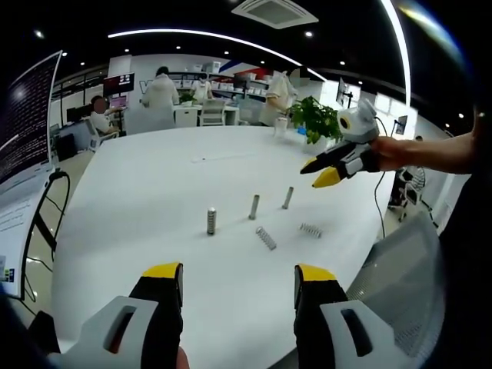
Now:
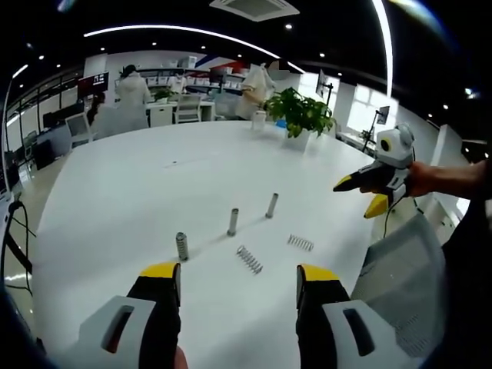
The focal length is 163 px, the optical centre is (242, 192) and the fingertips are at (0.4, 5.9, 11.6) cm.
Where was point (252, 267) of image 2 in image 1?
[268, 244]
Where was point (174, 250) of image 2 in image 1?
[204, 224]
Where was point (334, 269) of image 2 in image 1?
[336, 262]
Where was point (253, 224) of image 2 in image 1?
[271, 212]
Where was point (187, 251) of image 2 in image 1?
[214, 227]
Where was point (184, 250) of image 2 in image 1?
[212, 225]
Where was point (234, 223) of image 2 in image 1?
[254, 208]
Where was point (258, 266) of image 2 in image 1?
[273, 244]
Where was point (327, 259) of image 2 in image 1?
[332, 249]
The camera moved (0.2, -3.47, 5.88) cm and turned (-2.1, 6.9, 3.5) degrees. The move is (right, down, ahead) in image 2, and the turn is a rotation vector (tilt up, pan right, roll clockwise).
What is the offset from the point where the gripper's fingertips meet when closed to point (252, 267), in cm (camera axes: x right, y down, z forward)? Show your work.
In image 1: (268, 244)
Lens distortion: too large to triangulate
Depth ≈ 24.3 cm
Right of the camera ≈ 1.7 cm
Down from the camera ≈ 12.2 cm
From the fingertips = (right, down, depth) - fingertips = (1.7, 12.2, 24.3) - (0.4, 5.9, 11.6) = (1.3, 6.3, 12.7) cm
Would closing now pinch that exact spot? no
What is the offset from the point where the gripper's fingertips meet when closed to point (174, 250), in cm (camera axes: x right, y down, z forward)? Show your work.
In image 1: (204, 224)
Lens distortion: too large to triangulate
Depth ≈ 24.5 cm
Right of the camera ≈ -11.3 cm
Down from the camera ≈ 9.8 cm
From the fingertips = (right, down, depth) - fingertips = (-11.3, 9.8, 24.5) - (0.4, 5.9, 11.6) = (-11.7, 3.9, 12.9) cm
Would closing now pinch that exact spot? no
